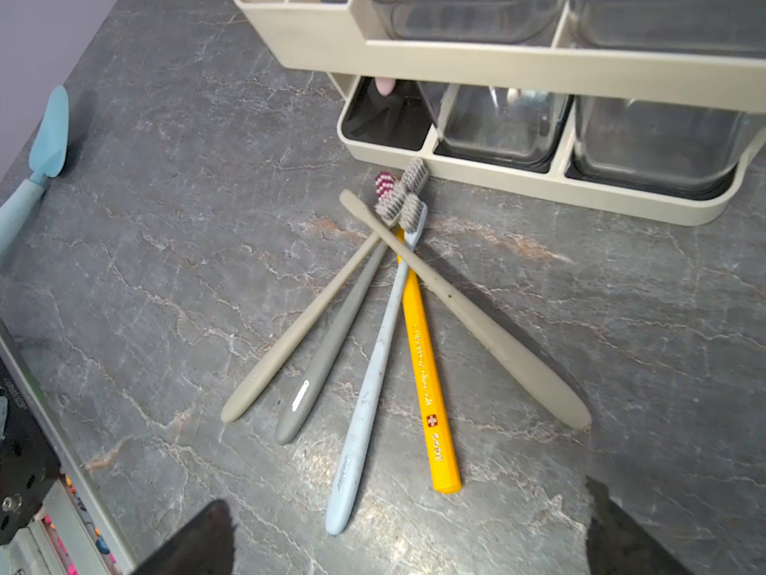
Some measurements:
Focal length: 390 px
In 3D, how far are the fingertips from the yellow plastic toothbrush at [429, 390] in cm?
Something like 11.5 cm.

In 3D, how far are the fingertips from the crossing beige toothbrush at [537, 378] in cm?
Something like 11.8 cm.

